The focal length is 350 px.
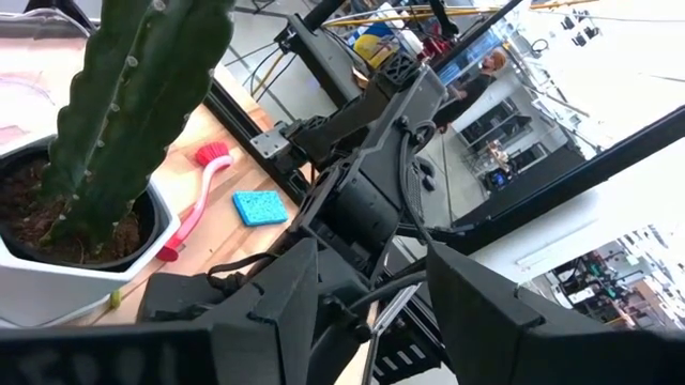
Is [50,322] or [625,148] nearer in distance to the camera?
[50,322]

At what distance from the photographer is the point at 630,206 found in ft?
10.992

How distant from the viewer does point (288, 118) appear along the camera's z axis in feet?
9.028

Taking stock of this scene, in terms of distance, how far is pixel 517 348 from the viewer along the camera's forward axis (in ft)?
0.198

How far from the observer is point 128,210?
0.836 ft

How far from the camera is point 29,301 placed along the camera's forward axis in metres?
0.262

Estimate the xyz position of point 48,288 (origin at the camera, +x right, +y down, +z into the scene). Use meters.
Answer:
(-0.217, 0.068, 0.251)

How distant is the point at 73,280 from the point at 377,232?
224 mm

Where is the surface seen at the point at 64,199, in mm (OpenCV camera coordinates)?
(-204, 3, 250)

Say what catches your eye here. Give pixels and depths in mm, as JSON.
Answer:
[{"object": "pink brush", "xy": [203, 200], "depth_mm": 529}]

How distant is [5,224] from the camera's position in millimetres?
238

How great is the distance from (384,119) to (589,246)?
413.7cm

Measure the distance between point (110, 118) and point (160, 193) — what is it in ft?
0.448

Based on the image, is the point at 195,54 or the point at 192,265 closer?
the point at 195,54

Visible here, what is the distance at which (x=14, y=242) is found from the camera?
0.231m

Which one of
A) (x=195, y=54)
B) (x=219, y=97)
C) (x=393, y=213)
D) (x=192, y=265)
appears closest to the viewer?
(x=195, y=54)

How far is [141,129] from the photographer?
0.209 meters

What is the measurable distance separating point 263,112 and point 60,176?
2.079 feet
